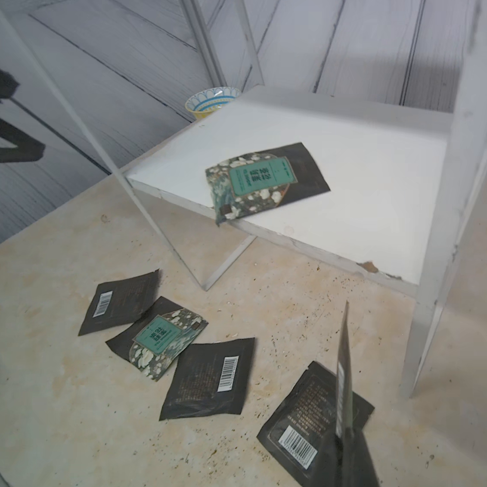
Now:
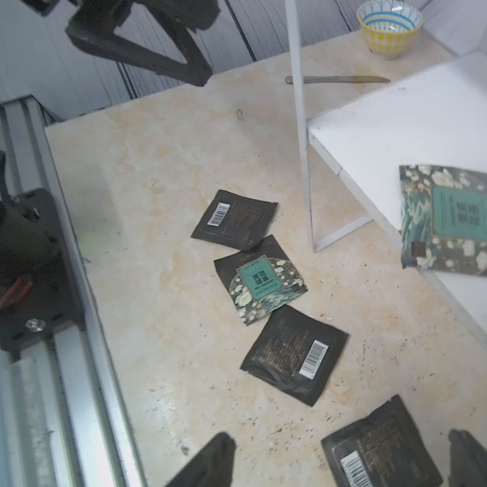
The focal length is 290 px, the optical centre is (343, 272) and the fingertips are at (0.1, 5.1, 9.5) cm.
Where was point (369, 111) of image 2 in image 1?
[178, 148]
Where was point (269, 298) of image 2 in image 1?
[172, 346]
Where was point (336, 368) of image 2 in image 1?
[253, 370]
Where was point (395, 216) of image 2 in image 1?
[208, 200]
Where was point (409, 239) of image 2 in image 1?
[218, 207]
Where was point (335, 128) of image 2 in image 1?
[150, 169]
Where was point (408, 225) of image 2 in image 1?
[216, 199]
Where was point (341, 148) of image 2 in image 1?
[158, 178]
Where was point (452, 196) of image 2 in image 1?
[246, 169]
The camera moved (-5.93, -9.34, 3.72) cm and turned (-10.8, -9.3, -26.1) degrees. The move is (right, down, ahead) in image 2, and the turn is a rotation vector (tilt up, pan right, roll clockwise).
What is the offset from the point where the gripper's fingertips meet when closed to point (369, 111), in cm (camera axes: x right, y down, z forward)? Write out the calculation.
Same point in image 1: (178, 148)
Lens distortion: small
Corrected for the turn = (178, 148) rotated by (10.8, 9.3, 26.1) degrees = (304, 33)
Disparity in y = 33 - 111 = -78 px
Pixels from centre = 33 - 272 = -239 px
Depth = (focal length * move down - pixels from centre * move ahead) / disparity = (290 * (-9.34) - (-239) * 3.72) / (-78) = (-2708.6 - (-889.08)) / (-78) = -1819.52 / (-78) = 23.3 cm
Right of the camera: about 2.1 cm
Down from the camera: about -12.1 cm
Offset = (right, down, depth) - fingertips = (2.1, -12.1, 23.3) - (0.1, 5.1, 9.5) = (2.0, -17.2, 13.8) cm
If I closed now, would that point be between the fingertips? no
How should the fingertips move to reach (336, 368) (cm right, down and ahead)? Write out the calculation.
Same point in image 1: (253, 370)
Lens distortion: small
Corrected for the turn = (253, 370) rotated by (10.8, 9.3, 26.1) degrees = (284, 276)
Disparity in y = 276 - 368 = -92 px
Pixels from centre = 276 - 272 = 4 px
Depth = (focal length * move down - pixels from centre * move ahead) / disparity = (290 * (-9.34) - 4 * 3.72) / (-92) = (-2708.6 - 14.88) / (-92) = -2723.48 / (-92) = 29.6 cm
Right of the camera: about -0.7 cm
Down from the camera: about 9.1 cm
Offset = (right, down, depth) - fingertips = (-0.7, 9.1, 29.6) - (0.1, 5.1, 9.5) = (-0.8, 4.0, 20.1) cm
If I closed now, would that point be between the fingertips? no
